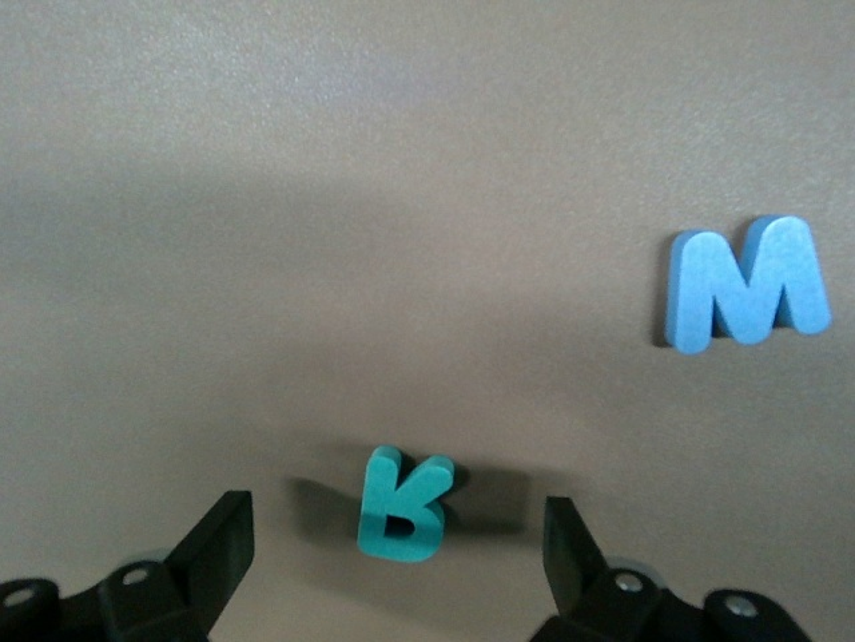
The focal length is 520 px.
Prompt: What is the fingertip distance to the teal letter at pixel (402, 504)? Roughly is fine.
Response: ~0.02 metres

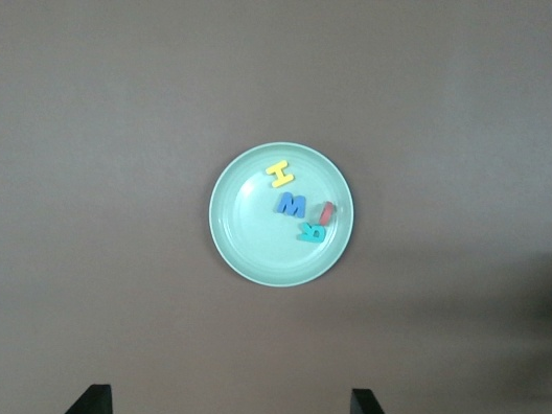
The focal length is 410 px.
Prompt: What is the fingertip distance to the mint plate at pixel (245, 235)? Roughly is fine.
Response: ~0.44 metres

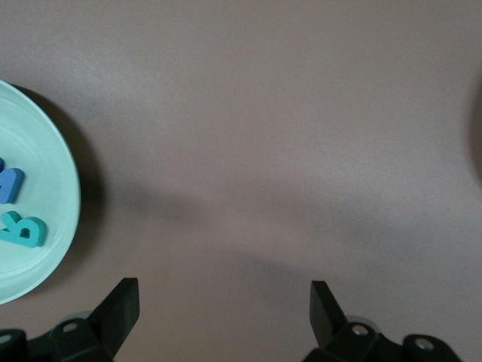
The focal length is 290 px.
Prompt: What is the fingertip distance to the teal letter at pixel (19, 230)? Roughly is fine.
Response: ~0.21 metres

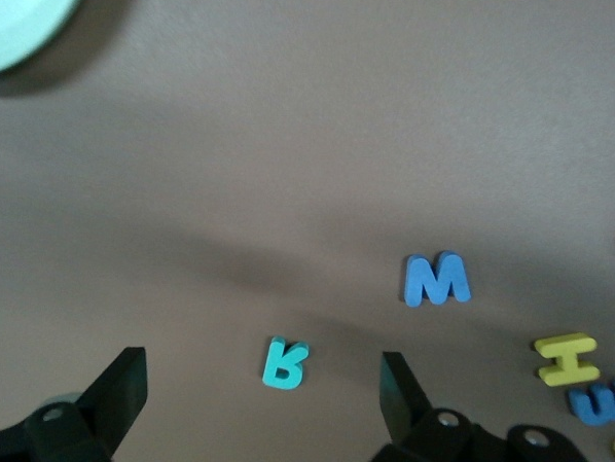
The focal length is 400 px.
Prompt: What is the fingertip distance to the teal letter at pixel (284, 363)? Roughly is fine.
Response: ~0.10 metres

